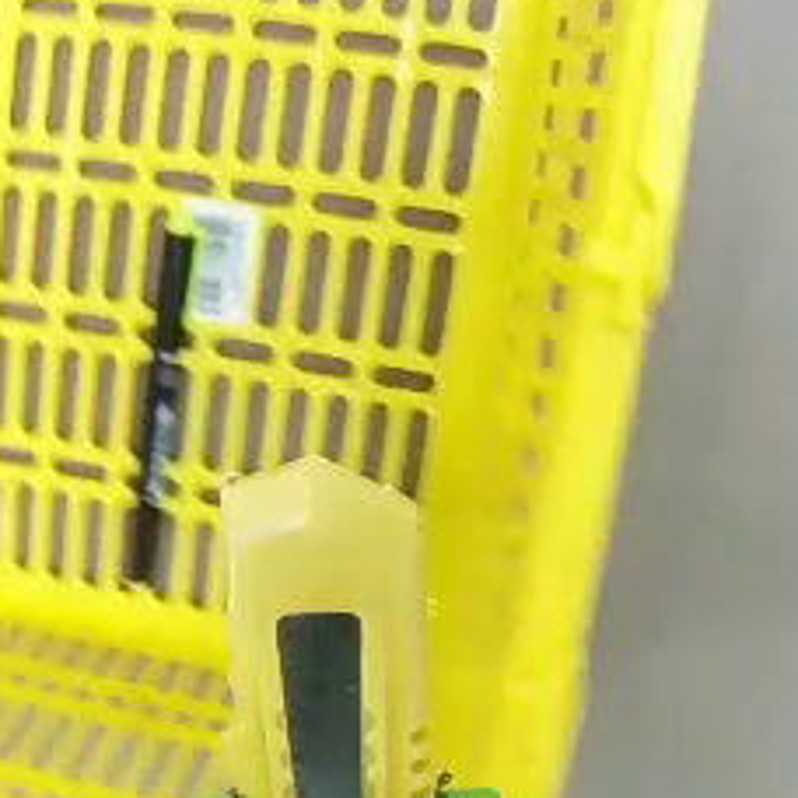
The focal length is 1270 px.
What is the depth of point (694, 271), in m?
0.40
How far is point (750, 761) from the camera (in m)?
0.44
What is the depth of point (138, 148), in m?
0.41
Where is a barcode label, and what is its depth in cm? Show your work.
Pixel: (222, 288)
Edges: (225, 204), (225, 323)
Apparent size = 323 − 204 = 119 px
True size ≈ 4.0 cm
Distance from the camera = focal length × true size / apparent size = 1270 × 4.0 / 119 = 42.7 cm
